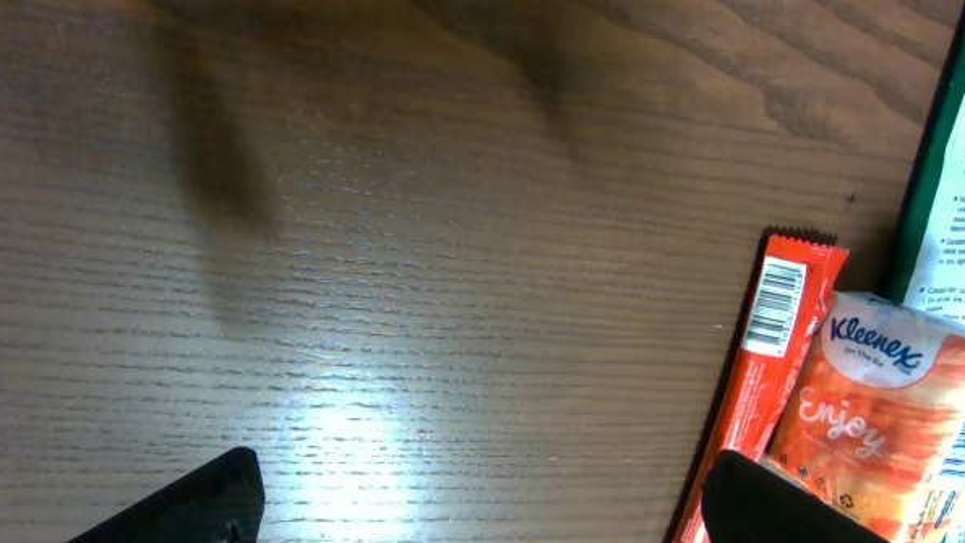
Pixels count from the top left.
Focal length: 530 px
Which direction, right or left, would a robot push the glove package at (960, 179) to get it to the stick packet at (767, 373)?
Left.
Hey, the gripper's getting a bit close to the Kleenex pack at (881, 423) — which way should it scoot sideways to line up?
Right.
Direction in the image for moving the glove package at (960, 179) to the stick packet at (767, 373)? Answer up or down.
Down.
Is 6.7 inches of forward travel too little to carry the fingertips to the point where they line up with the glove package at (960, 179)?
Nope.
